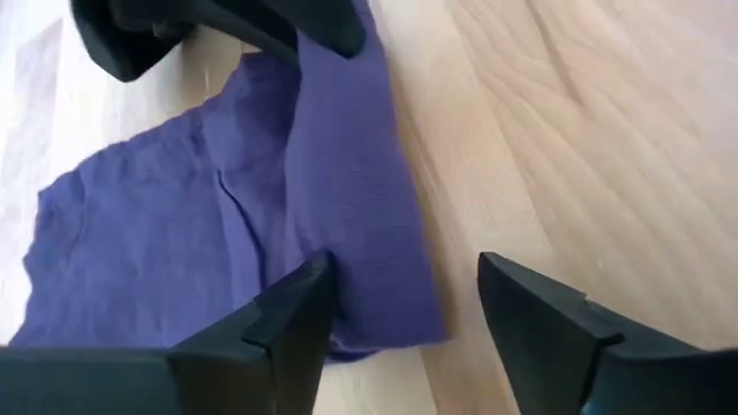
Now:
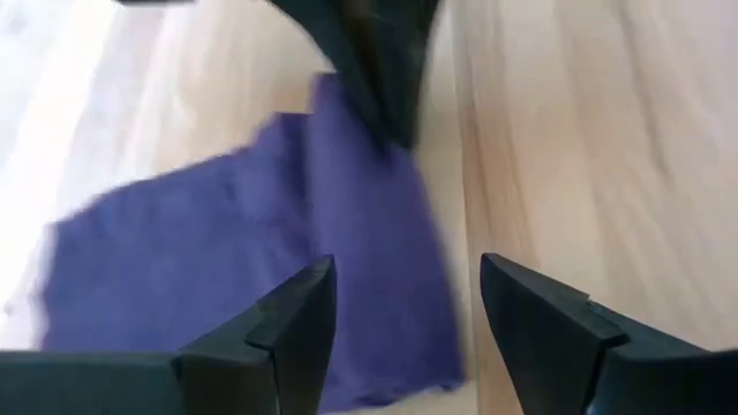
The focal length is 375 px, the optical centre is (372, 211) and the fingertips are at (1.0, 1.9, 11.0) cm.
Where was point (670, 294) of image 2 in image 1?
[613, 233]
